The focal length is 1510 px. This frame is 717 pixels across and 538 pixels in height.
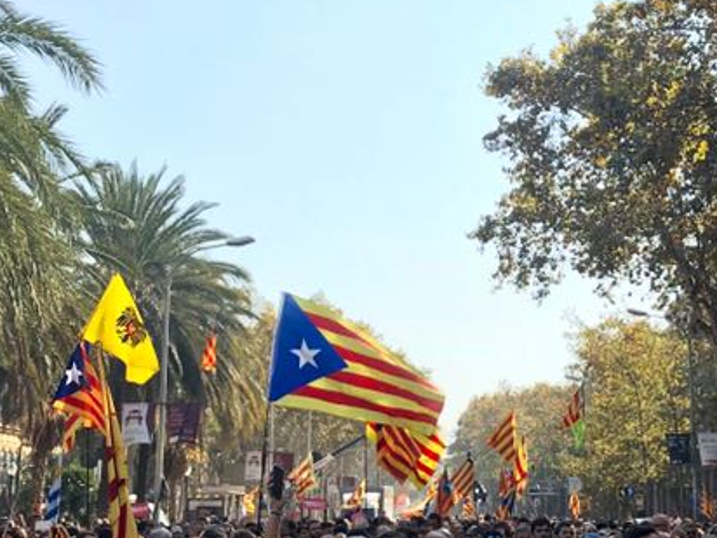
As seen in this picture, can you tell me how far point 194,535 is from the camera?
2081cm

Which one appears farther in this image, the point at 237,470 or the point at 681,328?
the point at 237,470

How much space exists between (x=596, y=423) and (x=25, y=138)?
50029 mm

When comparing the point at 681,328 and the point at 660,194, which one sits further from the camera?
the point at 681,328

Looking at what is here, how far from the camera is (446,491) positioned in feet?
106

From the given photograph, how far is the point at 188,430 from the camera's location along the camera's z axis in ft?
116

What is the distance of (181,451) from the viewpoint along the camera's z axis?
4181 centimetres

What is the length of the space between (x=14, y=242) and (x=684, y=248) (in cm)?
1718

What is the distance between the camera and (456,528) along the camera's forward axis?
2367 centimetres

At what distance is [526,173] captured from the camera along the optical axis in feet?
118

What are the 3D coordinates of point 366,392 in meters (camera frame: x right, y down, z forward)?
(0.09, 1.26, 15.46)

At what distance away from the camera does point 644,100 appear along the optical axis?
26.9 m

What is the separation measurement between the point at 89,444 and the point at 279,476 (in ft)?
92.7

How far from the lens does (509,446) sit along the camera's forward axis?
3207 cm

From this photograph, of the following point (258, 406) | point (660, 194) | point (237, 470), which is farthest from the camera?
point (237, 470)

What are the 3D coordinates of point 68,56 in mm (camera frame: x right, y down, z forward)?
(-4484, -3319, 24265)

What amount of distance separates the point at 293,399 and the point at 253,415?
2810cm

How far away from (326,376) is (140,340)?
9.96 ft

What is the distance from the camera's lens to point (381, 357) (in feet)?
51.6

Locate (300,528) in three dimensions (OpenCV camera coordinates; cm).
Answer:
(-78, 355, 2092)

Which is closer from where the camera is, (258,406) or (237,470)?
(258,406)

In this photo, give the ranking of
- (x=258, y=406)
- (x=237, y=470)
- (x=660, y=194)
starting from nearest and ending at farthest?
(x=660, y=194) → (x=258, y=406) → (x=237, y=470)

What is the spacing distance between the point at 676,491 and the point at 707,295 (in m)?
34.7
